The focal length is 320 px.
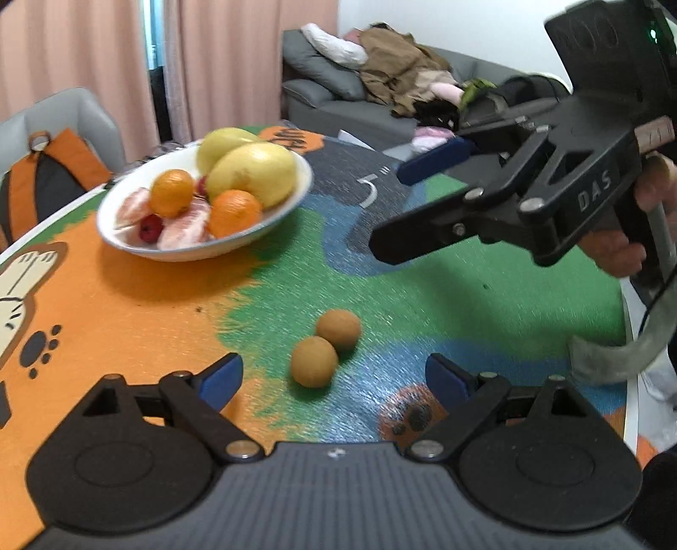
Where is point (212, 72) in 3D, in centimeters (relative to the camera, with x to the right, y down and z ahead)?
(-64.5, -110.2, 129.9)

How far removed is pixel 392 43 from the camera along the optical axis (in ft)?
5.287

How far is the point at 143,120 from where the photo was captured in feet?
3.723

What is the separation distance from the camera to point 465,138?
173mm

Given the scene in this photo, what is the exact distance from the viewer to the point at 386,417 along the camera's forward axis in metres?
0.160

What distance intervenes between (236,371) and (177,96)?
5.312 ft

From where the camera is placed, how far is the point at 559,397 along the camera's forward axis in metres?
0.073

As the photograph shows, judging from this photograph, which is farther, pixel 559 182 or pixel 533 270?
pixel 533 270

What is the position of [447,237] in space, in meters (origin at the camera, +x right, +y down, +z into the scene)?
(0.042, -0.017, 0.113)

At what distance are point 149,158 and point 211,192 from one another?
0.218 m

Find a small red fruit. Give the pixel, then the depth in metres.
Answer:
(150, 226), 0.228 metres

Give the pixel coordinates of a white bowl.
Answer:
[271,212]

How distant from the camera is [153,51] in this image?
3.401 feet

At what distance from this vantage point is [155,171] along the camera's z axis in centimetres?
29.1

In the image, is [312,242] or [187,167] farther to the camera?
[187,167]

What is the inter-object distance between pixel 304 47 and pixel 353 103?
1.792 ft

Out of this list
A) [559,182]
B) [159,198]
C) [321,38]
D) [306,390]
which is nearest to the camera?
[559,182]

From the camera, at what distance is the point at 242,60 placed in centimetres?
140.5

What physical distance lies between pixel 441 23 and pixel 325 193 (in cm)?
230.1
